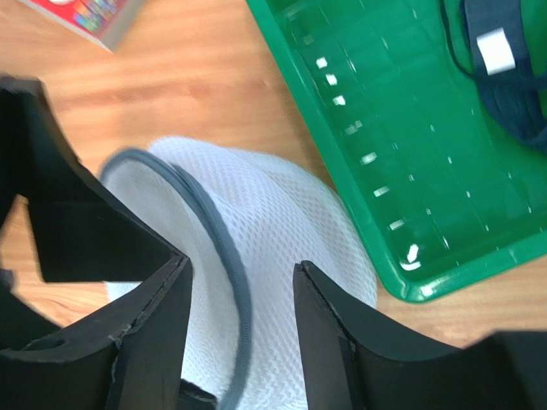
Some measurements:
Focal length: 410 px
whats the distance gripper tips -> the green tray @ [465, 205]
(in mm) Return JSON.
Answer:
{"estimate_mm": 194}
